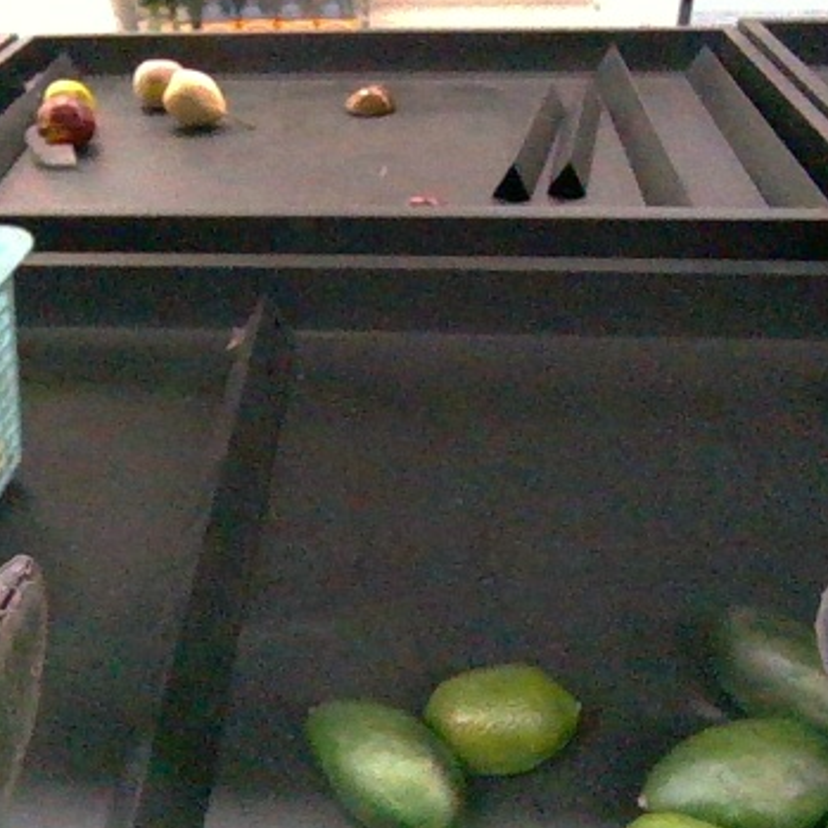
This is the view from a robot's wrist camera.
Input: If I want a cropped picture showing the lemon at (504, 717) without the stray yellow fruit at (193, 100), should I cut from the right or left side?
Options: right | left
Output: left
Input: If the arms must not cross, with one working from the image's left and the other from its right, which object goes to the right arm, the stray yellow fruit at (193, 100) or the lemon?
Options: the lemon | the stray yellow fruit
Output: the lemon
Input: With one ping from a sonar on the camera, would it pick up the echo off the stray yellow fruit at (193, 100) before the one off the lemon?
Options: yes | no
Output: no
